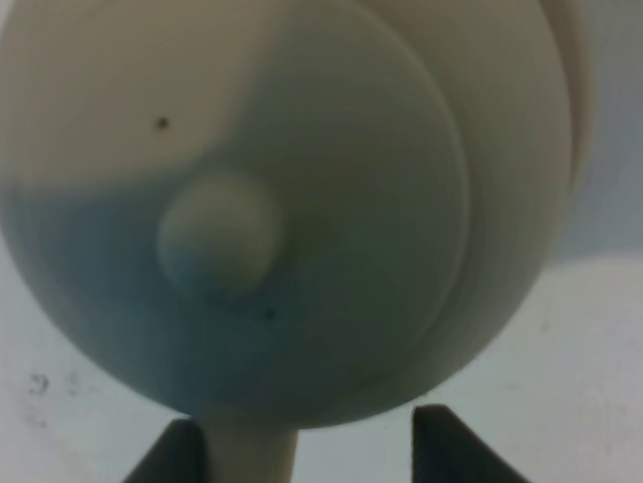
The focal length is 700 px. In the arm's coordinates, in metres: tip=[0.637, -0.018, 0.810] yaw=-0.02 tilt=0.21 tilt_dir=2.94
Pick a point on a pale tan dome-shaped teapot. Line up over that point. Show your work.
Pale tan dome-shaped teapot: pixel (280, 203)
Where the gripper would land: (293, 441)
Error right in the image ≈ 0.000 m
Error up in the image ≈ 0.048 m
Image right, in the arm's axes = (cos(yaw), sin(yaw)) = (cos(-0.02), sin(-0.02)) = (1.000, -0.020)
Image up, in the arm's axes = (-sin(yaw), cos(yaw)) = (0.020, 1.000)
Move = error right × image right + error up × image up = 0.000 × (1.000, -0.020) + 0.048 × (0.020, 1.000) = (0.001, 0.048) m
Goal = tip + move = (0.637, -0.018) + (0.001, 0.048) = (0.638, 0.030) m
Length of the move = √(0.001² + 0.048²) = 0.048 m
Lined up already (within 0.02 m)? 0.048 ≥ 0.02, so no
